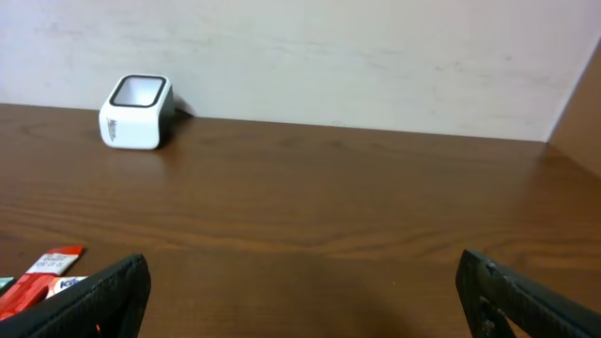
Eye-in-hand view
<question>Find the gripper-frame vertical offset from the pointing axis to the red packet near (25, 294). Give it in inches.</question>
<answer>Down: 4.9 inches</answer>
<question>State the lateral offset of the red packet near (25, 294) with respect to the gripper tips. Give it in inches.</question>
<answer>Left: 8.8 inches</answer>
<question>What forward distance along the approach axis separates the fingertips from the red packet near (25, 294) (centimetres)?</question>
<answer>Approximately 10.8 centimetres</answer>
